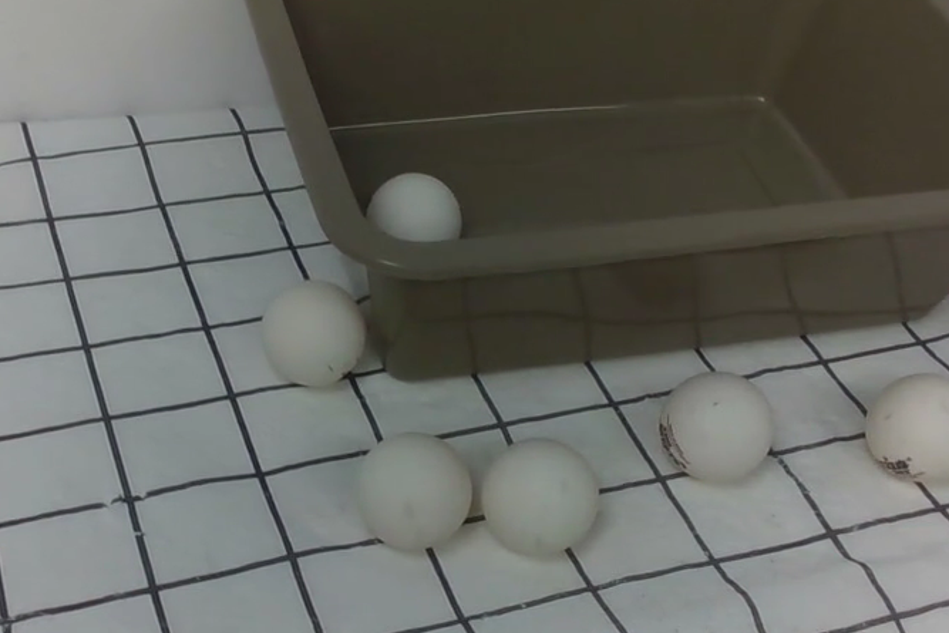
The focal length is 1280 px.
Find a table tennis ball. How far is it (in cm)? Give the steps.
Pixel: (720, 413)
Endpoints: (678, 387), (757, 466)
Apparent span = sqrt((757 - 678)**2 + (466 - 387)**2) = 112 px
Real span ~ 4.0 cm
Depth = focal length * real span / apparent span = 1280 * 4.0 / 112 = 45.7 cm
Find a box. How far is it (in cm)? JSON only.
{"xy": [744, 142], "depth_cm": 63.8}
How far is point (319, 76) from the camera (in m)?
0.596
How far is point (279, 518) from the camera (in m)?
0.454
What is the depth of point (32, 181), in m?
0.568
